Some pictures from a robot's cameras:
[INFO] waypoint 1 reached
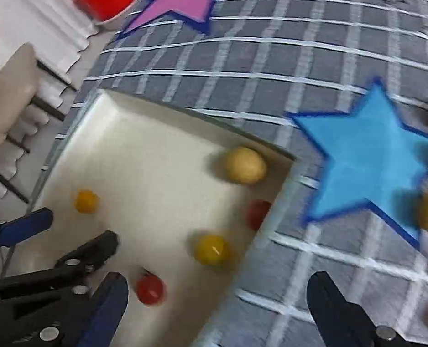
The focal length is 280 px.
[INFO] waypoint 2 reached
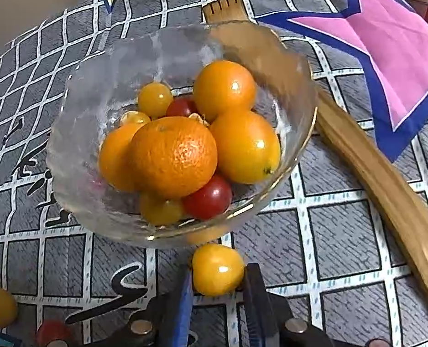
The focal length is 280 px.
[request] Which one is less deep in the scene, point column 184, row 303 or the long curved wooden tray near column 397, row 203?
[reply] Point column 184, row 303
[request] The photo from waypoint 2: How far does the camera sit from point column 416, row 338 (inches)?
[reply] 3.6 inches
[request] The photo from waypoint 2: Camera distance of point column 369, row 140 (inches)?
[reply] 5.4 inches
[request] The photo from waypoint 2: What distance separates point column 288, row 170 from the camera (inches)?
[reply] 3.9 inches
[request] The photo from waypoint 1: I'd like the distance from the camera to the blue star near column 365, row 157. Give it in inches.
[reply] 6.9 inches
